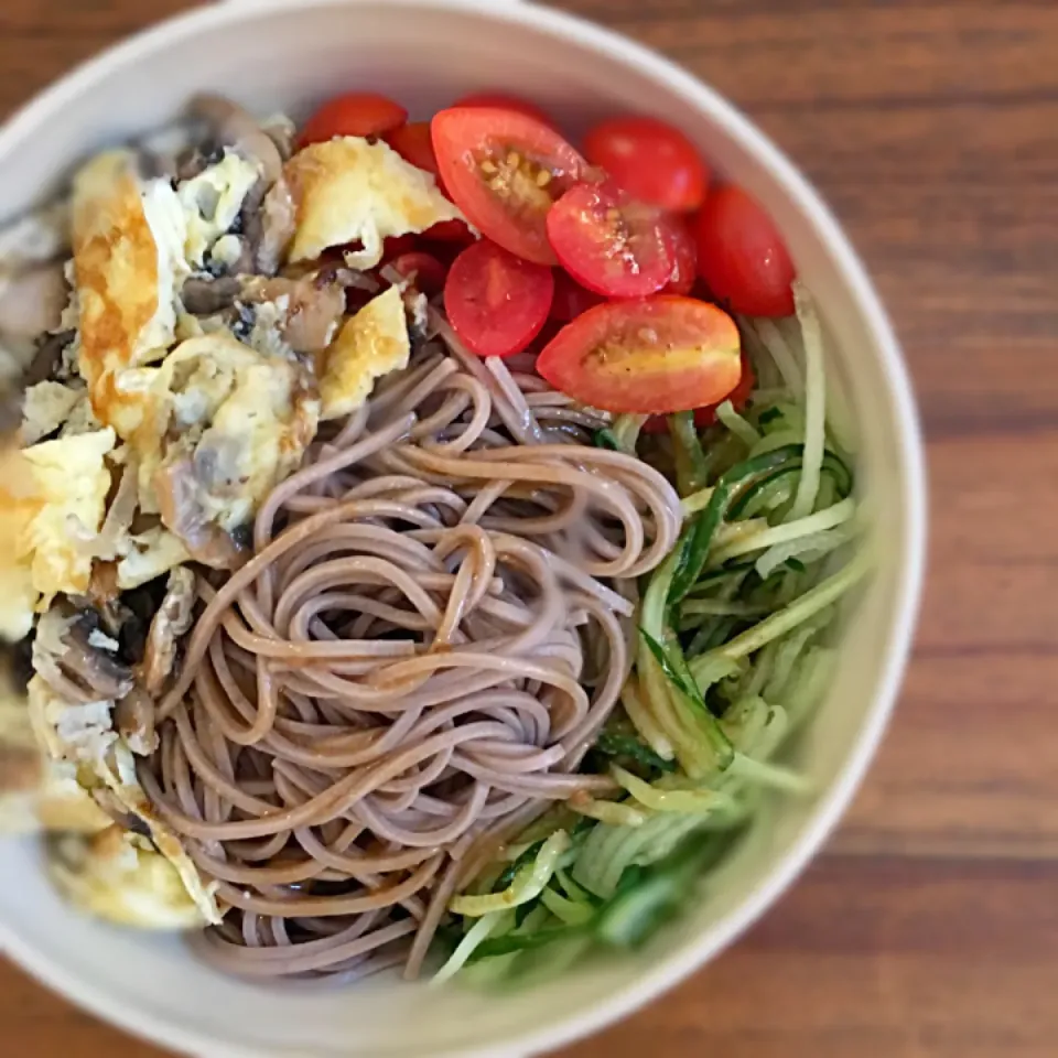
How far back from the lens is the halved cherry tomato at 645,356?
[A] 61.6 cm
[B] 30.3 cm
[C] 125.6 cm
[B] 30.3 cm
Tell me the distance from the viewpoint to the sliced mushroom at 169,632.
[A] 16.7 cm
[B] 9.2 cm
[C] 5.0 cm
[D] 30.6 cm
[D] 30.6 cm
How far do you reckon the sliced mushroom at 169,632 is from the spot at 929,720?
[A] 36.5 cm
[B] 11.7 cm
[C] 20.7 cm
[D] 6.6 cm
[B] 11.7 cm
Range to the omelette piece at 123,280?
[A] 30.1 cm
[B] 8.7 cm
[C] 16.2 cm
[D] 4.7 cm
[A] 30.1 cm
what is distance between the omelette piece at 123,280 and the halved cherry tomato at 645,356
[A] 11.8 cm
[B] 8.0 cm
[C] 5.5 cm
[B] 8.0 cm
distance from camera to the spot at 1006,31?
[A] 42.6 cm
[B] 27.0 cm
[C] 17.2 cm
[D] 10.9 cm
[B] 27.0 cm
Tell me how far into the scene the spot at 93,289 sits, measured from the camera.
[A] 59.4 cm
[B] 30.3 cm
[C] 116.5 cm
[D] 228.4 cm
[B] 30.3 cm
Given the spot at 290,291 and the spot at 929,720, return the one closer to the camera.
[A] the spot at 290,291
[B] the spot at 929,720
[B] the spot at 929,720
